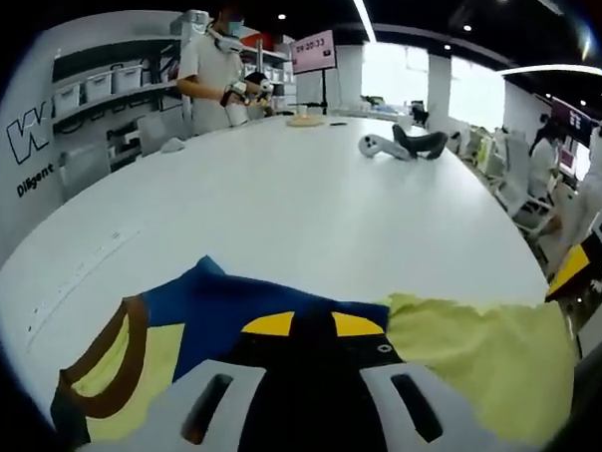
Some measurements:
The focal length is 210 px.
(1) Which is at a greater distance from the camera, the pink screen near x=313, y=52 or the white table near x=283, y=212?
Solution: The pink screen lies farther out.
(2) Guess how far the spot at pixel x=443, y=349 is from the lens.
Solution: Approximately 0.105 meters.
(3) Need the closer of the spot at pixel x=371, y=310 and the spot at pixel x=375, y=101 to the camera.
Solution: Looks like the spot at pixel x=371, y=310.
(4) Taking 0.19 meters as the threshold, is the spot at pixel x=246, y=334 beyond it from the camera? True or false?
Solution: False.
(5) What's the depth of the spot at pixel x=420, y=96 in this frame?
Solution: Depth: 3.920 meters.
(6) distance from the white table near x=283, y=212 to the pink screen near x=313, y=52?
Solution: I'd say 1.880 meters.
(7) depth from camera for the spot at pixel x=296, y=224
Solution: It's about 0.246 meters away.
(8) depth from camera for the spot at pixel x=425, y=356
Solution: That's 0.104 meters.
